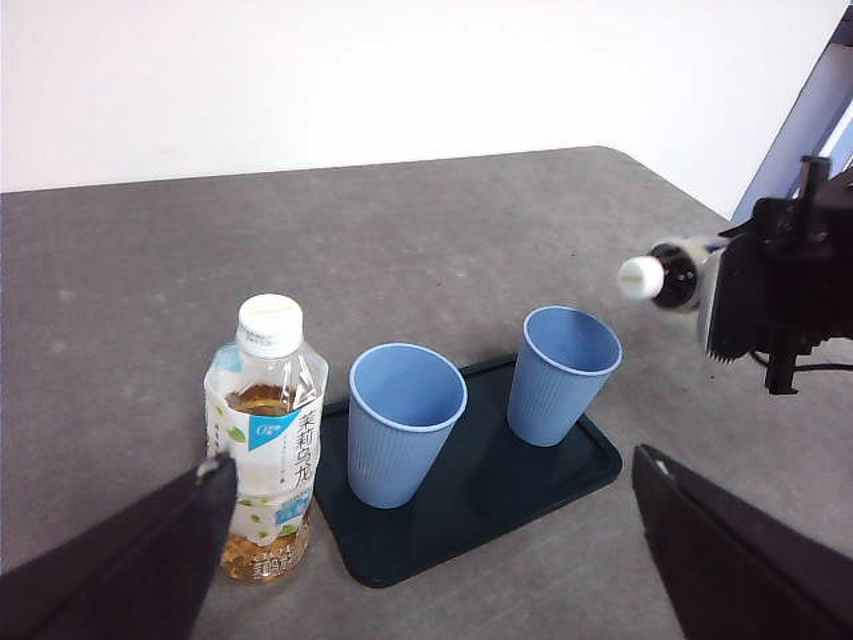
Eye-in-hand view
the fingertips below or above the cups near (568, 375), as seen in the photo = below
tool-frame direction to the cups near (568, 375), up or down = down
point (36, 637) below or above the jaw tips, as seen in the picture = below
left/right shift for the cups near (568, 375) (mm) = right 103
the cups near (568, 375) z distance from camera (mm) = 475
